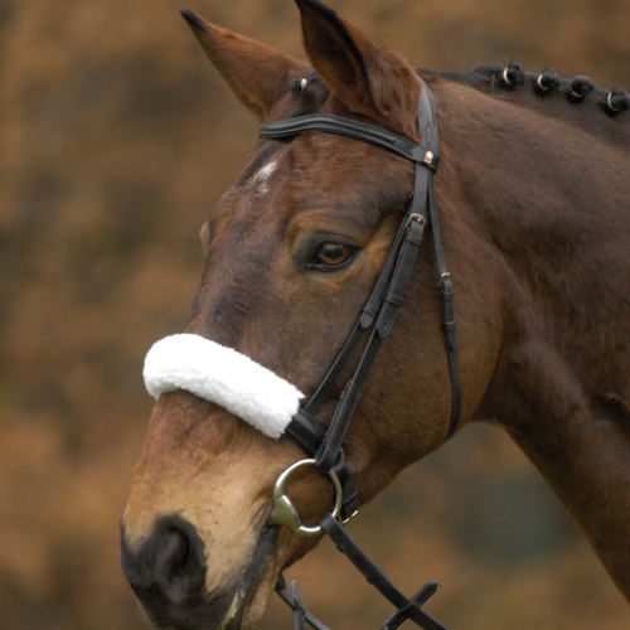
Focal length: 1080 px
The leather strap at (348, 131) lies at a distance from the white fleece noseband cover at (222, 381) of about 0.33 m.
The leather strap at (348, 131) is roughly 0.02 m across.
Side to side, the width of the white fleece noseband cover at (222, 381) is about 0.06 m.
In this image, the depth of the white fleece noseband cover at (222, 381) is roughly 1.15 m.
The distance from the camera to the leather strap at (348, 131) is 1.26 m.
